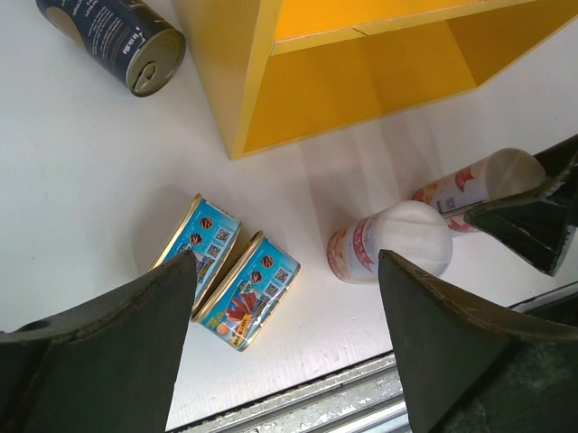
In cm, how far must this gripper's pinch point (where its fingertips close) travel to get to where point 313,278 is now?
22.7

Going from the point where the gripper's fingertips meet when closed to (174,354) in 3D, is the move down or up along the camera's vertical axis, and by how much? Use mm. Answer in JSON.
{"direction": "down", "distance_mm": 29}

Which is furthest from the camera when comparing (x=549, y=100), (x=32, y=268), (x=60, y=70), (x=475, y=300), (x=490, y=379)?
(x=549, y=100)

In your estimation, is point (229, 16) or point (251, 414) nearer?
point (229, 16)

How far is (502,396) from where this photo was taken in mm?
65

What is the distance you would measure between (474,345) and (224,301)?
0.245 m

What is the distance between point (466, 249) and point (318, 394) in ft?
0.788

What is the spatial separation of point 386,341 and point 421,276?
0.294 m

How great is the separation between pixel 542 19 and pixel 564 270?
0.300 meters

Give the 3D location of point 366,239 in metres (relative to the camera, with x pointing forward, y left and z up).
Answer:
(0.283, -0.060, -0.018)

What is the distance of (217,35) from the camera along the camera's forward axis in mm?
255

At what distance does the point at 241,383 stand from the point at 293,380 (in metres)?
0.052

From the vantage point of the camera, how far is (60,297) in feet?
1.029

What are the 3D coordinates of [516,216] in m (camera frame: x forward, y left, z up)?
(0.263, -0.169, 0.000)

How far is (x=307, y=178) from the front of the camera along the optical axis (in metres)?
0.389

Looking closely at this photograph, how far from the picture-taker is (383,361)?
0.370 m

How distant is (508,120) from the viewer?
471 mm

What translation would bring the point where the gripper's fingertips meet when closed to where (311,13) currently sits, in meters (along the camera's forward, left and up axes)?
(0.054, -0.013, 0.137)

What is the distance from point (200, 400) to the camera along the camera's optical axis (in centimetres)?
32.4

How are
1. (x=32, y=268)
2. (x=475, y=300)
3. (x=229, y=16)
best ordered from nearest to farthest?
(x=475, y=300)
(x=229, y=16)
(x=32, y=268)

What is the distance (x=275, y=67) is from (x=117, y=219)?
235 mm

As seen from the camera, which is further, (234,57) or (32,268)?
(32,268)

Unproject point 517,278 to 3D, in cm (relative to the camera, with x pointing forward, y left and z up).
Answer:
(42.8, -27.8, -7.5)

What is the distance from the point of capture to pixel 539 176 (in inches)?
11.74

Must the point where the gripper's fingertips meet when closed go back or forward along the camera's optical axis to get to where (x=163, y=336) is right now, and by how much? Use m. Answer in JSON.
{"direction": "back", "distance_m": 0.040}

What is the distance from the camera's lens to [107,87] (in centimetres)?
35.7

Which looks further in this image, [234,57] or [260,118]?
[260,118]
